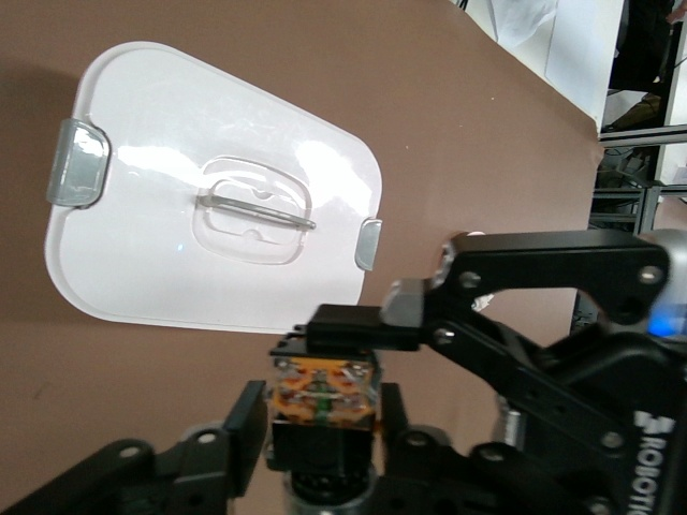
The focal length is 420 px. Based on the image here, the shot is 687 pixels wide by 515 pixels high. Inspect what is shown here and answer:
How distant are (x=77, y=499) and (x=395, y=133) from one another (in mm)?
709

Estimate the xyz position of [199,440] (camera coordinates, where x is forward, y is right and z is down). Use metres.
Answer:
(0.116, -0.042, 0.050)

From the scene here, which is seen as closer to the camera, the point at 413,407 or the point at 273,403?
the point at 273,403

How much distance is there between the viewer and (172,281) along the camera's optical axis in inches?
14.60

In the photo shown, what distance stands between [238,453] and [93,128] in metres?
0.300

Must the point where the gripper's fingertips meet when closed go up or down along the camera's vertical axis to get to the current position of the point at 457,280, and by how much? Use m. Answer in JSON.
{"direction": "up", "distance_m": 0.056}

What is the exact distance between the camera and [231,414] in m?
0.135

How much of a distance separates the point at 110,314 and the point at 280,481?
0.452 metres

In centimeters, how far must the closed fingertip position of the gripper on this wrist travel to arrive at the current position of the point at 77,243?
26.4

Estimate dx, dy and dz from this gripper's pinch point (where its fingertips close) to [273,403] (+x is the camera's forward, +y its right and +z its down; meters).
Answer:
(-0.043, -0.011, -0.021)

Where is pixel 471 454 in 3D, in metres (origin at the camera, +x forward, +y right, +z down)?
(0.112, 0.034, 0.052)

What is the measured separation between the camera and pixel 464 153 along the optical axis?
2.805 ft

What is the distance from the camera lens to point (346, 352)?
127 mm

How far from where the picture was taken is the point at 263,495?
0.648 metres

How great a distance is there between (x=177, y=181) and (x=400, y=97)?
0.486 metres

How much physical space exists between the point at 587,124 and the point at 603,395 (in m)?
1.283

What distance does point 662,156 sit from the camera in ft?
5.680

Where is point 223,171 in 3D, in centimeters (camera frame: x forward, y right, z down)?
(38.8, -11.5, -8.5)

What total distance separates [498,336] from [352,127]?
0.573 m

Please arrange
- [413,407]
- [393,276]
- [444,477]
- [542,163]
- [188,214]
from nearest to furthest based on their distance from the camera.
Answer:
1. [444,477]
2. [188,214]
3. [393,276]
4. [413,407]
5. [542,163]

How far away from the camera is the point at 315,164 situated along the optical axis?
45.1 cm

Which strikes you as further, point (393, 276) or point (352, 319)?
point (393, 276)

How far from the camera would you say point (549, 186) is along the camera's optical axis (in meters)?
1.095

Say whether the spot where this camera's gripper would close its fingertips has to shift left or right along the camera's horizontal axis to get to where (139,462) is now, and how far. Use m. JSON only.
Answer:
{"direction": "left", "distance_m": 0.043}

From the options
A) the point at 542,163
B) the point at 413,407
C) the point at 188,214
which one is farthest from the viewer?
the point at 542,163

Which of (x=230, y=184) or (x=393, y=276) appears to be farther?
(x=393, y=276)

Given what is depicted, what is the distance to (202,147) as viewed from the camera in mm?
372
